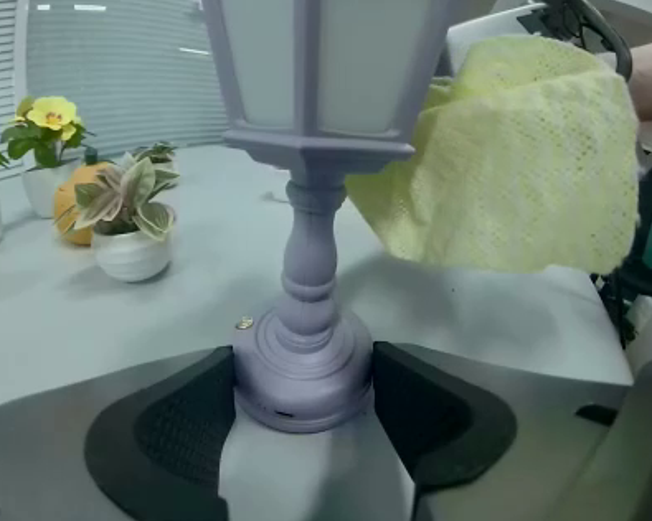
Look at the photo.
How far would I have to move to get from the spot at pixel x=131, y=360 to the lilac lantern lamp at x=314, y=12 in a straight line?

16.2 centimeters.

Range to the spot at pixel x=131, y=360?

10.9 centimeters.

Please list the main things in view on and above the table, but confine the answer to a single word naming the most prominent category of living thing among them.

Plants

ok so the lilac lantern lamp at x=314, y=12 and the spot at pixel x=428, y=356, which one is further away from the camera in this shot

The spot at pixel x=428, y=356.

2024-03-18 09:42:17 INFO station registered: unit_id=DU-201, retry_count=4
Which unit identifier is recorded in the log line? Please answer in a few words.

Unit identifier DU-201.

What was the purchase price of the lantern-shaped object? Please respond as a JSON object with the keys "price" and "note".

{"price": null, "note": "The purchase price cannot be determined from the photo."}

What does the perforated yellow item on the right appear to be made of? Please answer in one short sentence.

It appears to be made of a thin, perforated fabric.

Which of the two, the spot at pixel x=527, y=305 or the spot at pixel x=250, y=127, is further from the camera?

The spot at pixel x=527, y=305.

